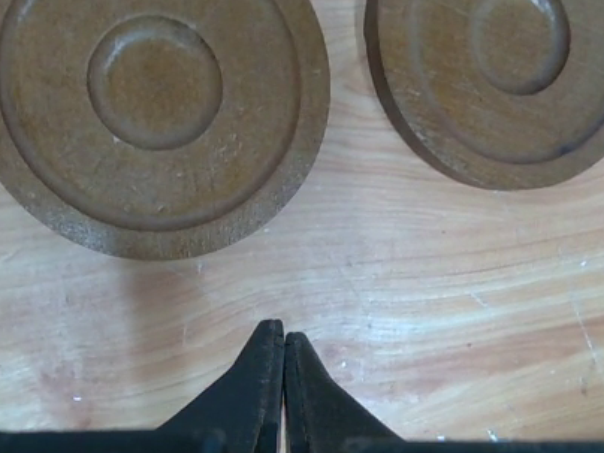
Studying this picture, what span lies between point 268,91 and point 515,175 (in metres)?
0.092

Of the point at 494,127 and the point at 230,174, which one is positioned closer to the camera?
the point at 230,174

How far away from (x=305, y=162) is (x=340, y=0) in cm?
5.7

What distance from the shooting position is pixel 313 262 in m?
0.204

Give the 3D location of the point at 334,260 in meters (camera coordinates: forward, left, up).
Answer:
(0.206, -0.011, -0.012)

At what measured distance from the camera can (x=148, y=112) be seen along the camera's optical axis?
0.183 m

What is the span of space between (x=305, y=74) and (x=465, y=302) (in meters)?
0.102

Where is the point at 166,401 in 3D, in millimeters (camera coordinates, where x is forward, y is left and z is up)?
(193, 46, -59)

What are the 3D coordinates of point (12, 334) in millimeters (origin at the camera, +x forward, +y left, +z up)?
(180, 92, -34)

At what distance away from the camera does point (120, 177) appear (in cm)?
17.9

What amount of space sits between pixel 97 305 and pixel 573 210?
180 mm

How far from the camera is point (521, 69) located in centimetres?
21.4

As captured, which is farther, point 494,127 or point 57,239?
point 494,127

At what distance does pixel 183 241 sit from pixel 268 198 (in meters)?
0.031

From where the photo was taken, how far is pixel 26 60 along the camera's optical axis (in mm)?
171

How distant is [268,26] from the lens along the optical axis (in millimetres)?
188

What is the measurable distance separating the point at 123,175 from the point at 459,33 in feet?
0.404

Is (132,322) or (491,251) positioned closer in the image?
(132,322)

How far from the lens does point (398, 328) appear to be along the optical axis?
0.213m

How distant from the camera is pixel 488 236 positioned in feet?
0.725

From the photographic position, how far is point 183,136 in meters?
0.185
